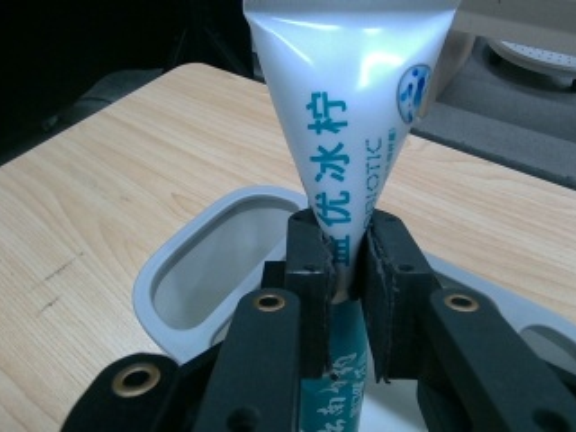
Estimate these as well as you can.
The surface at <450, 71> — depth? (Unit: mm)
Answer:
It's roughly 1491 mm from the lens.
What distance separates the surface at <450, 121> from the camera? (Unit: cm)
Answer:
Its depth is about 136.7 cm.
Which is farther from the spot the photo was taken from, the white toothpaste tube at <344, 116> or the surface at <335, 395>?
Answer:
the surface at <335, 395>
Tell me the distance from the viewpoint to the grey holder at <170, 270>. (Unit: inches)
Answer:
About 5.8 in from the camera.
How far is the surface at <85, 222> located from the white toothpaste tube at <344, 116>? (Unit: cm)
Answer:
roughly 29.2 cm
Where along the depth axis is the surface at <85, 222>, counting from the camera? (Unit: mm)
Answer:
Maybe 312 mm.
